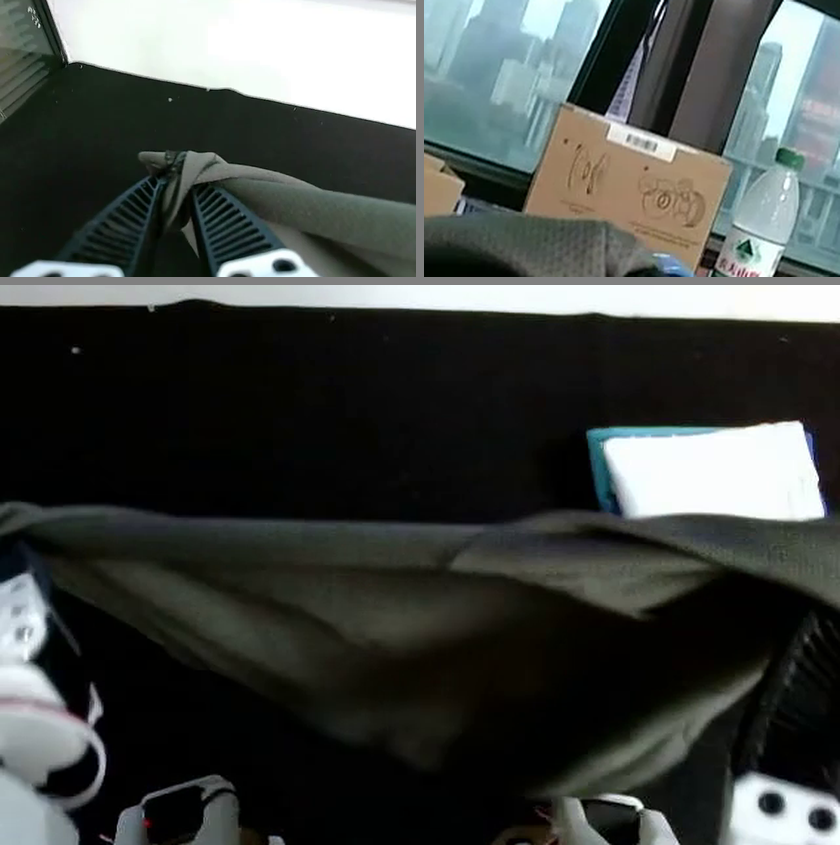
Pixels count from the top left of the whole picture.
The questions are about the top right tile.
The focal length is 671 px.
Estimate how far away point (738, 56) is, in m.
0.781
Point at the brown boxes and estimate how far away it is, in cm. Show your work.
Position in the image: (623, 180)
Endpoints: (542, 156), (715, 216)
Size in pixels = √((715 − 542)² + (216 − 156)²) = 183 px
Actual size ≈ 18.6 cm
Depth = focal length × actual size ÷ size in pixels = 671 × 18.6 ÷ 183 = 68.2 cm
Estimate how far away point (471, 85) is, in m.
0.884
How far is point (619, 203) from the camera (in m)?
0.672
